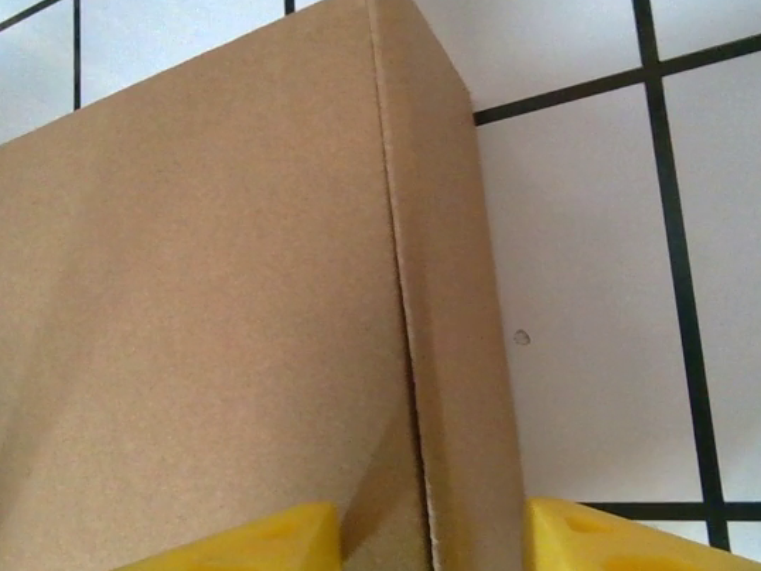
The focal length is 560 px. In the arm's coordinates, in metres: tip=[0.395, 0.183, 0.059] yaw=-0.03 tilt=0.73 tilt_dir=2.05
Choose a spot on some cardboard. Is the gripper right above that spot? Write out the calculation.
Cardboard: pixel (232, 321)
Where the gripper would land: (427, 529)
Error right in the picture ≈ -0.043 m
Error up in the picture ≈ 0.039 m
Picture right, in the arm's axes = (cos(yaw), sin(yaw)) = (cos(-0.03), sin(-0.03)) = (1.000, -0.030)
Picture up, in the arm's axes = (-sin(yaw), cos(yaw)) = (0.030, 1.000)
Move = error right · picture right + error up · picture up = -0.043 · (1.000, -0.030) + 0.039 · (0.030, 1.000) = (-0.042, 0.040) m
Goal = tip + move = (0.395, 0.183) + (-0.042, 0.040) = (0.353, 0.223) m
Length of the move = √((-0.042)² + 0.040²) = 0.058 m
Lined up (within 0.02 m)? 0.058 ≥ 0.02, so no
